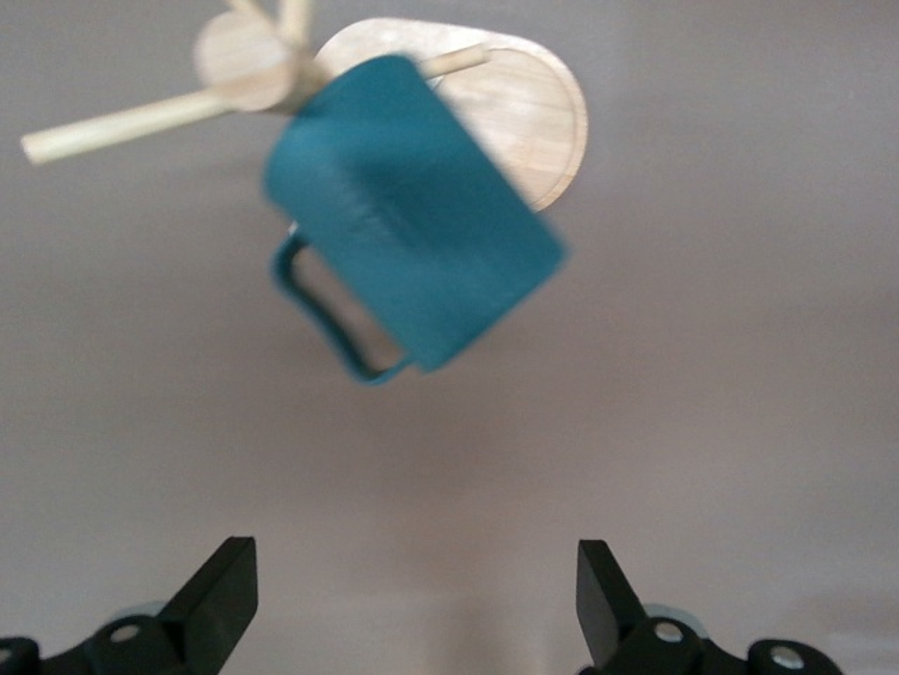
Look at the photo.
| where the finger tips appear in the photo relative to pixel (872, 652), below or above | above |
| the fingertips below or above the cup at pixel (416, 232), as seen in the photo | below |
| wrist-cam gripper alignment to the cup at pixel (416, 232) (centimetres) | left: 0.3, up: 9.8 |
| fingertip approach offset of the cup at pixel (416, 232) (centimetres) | 3.7 |
